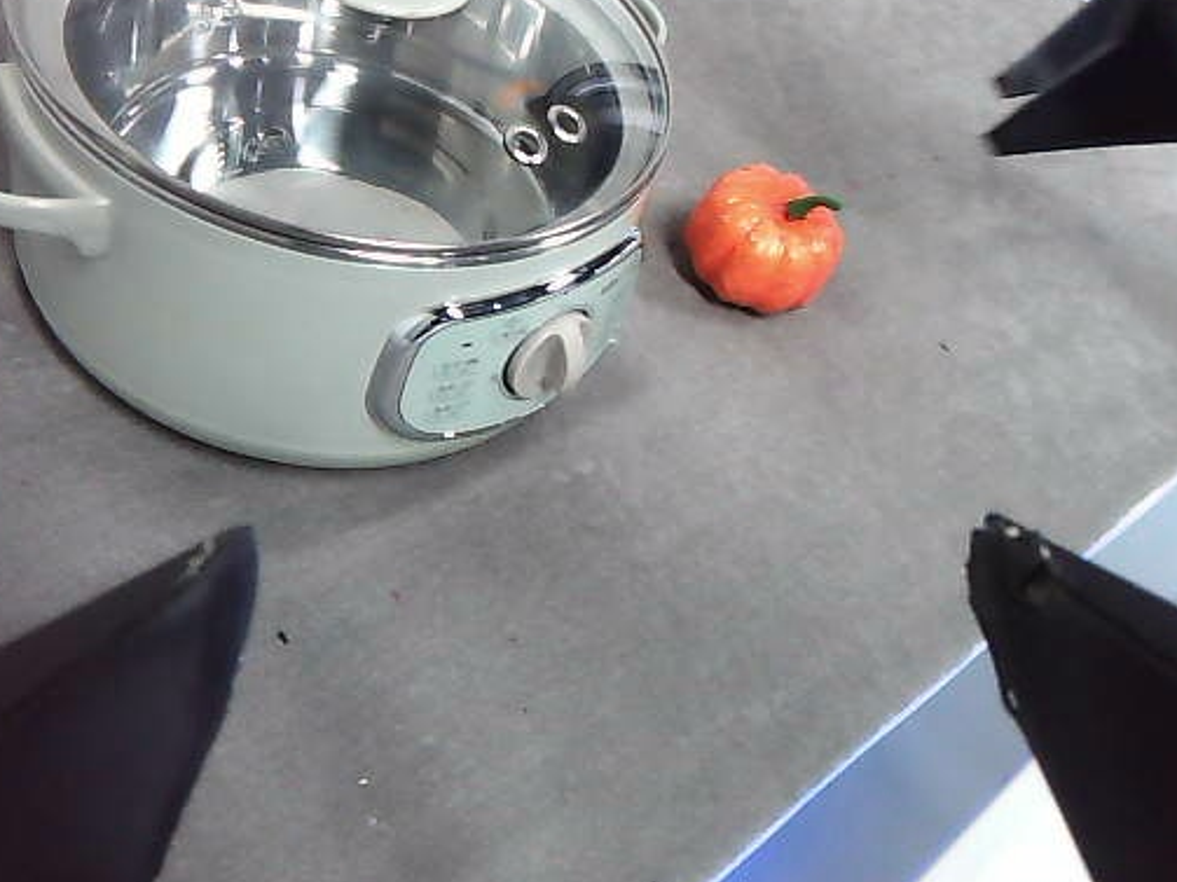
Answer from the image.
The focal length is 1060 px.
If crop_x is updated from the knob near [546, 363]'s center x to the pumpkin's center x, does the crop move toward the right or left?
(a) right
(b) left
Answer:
a
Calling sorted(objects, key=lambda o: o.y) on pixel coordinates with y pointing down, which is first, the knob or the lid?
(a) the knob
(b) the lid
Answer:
b
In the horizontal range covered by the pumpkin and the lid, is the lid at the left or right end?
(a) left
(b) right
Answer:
a
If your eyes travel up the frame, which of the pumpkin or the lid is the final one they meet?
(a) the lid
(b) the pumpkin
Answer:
a
